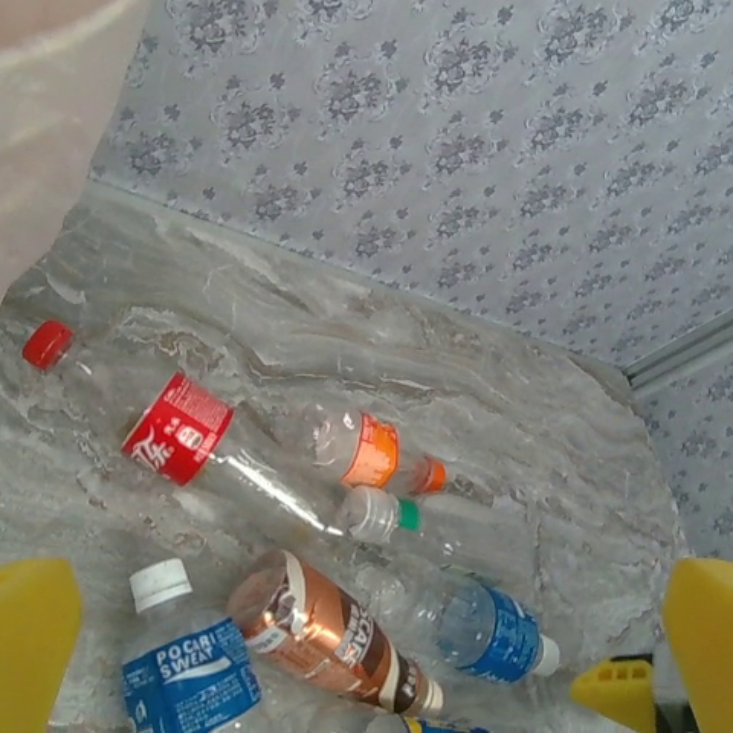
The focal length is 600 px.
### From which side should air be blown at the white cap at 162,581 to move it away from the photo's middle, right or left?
Right.

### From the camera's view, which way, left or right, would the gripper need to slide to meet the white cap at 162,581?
Left.

